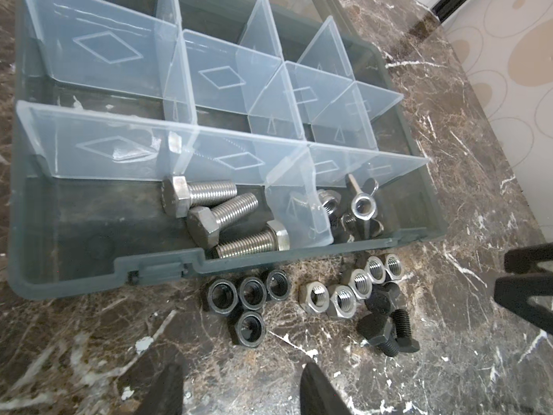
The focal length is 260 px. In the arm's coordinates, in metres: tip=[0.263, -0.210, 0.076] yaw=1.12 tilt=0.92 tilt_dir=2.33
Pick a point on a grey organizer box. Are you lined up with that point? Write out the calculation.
Grey organizer box: pixel (95, 237)
Where the gripper would land, going straight down: (188, 366)
Offset right in the image ≈ -0.060 m
Offset up in the image ≈ 0.065 m
Image right, in the arm's axes = (cos(yaw), sin(yaw)) = (cos(1.12), sin(1.12)) = (0.436, 0.900)
Image up, in the arm's axes = (-sin(yaw), cos(yaw)) = (-0.900, 0.436)
Move = offset right × image right + offset up × image up = -0.060 × (0.436, 0.900) + 0.065 × (-0.900, 0.436) = (-0.085, -0.026) m
New position = tip + move = (0.263, -0.210) + (-0.085, -0.026) = (0.178, -0.236) m
Distance to move = √((-0.085)² + (-0.026)²) = 0.089 m
Lined up (within 0.02 m)? 0.089 ≥ 0.02, so no
